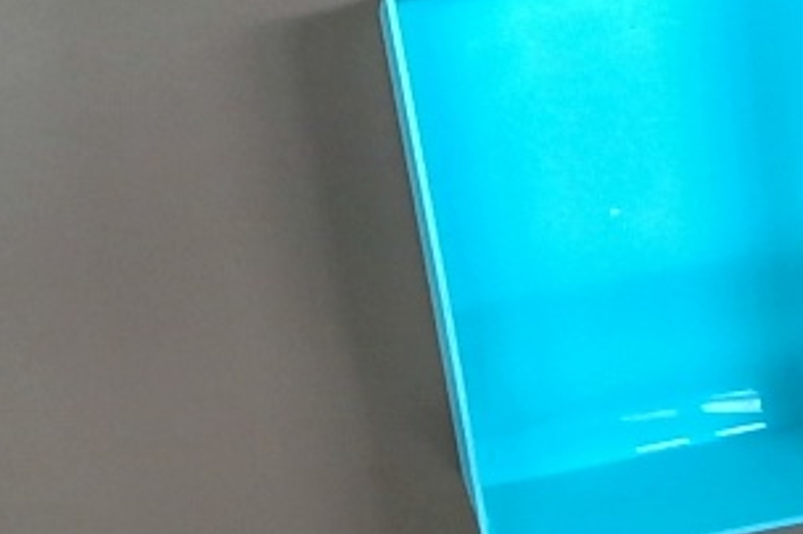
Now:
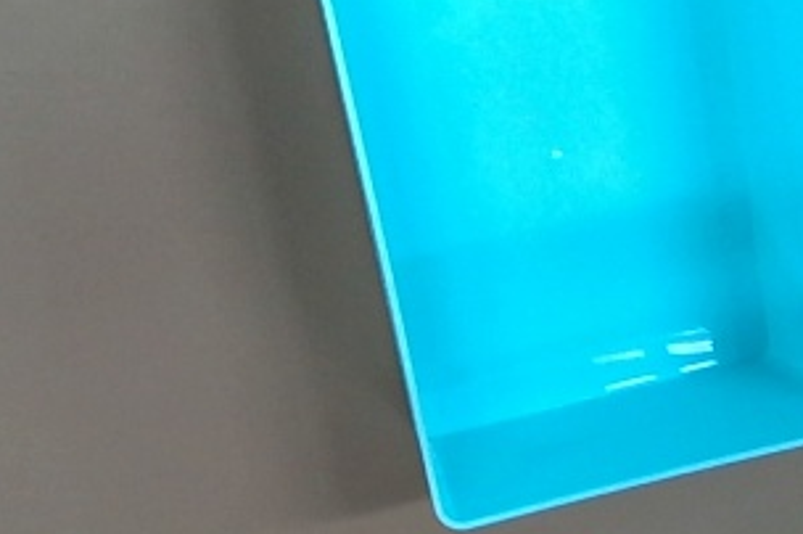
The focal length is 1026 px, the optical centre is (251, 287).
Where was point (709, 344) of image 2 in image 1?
[757, 406]
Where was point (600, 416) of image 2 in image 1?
[652, 473]
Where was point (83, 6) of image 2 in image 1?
[156, 51]
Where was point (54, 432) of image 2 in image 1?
[107, 466]
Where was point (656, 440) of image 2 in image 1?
[709, 500]
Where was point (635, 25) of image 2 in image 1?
[697, 87]
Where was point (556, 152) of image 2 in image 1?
[614, 209]
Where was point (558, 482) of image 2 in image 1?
out of view
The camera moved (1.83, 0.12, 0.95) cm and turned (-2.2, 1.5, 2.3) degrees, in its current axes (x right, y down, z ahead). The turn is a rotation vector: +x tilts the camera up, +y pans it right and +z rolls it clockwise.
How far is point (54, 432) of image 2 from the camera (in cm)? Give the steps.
Match in image 1: (107, 466)
Lens distortion: small
With the camera's turn undone = (107, 466) rotated by (2.2, -1.5, -2.3) degrees = (87, 432)
Disparity in x = 87 - 54 = 33 px
Pixels from centre = 87 - 251 = -164 px
Depth = (focal length × move right - pixels from centre × move ahead) / disparity = (1026 × 1.83 - (-164) × 0.95) / 33 = (1877.58 - (-155.8)) / 33 = 2033.38 / 33 = 61.6 cm
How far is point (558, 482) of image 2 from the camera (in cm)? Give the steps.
Match in image 1: out of view, so can't triangulate
Estimated depth ≈ 53.5 cm
